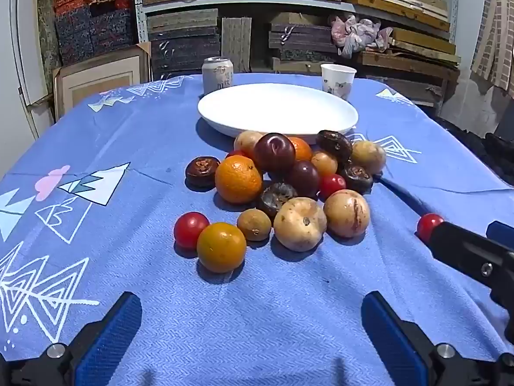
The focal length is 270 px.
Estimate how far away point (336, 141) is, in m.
0.261
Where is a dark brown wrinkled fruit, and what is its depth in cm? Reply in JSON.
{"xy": [200, 173], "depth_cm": 27.7}
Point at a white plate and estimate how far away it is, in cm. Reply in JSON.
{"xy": [260, 107], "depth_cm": 45.7}
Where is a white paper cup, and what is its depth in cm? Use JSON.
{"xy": [337, 77], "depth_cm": 44.4}
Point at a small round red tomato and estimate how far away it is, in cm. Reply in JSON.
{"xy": [190, 225], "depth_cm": 20.9}
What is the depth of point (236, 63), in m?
1.320
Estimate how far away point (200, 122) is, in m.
0.424
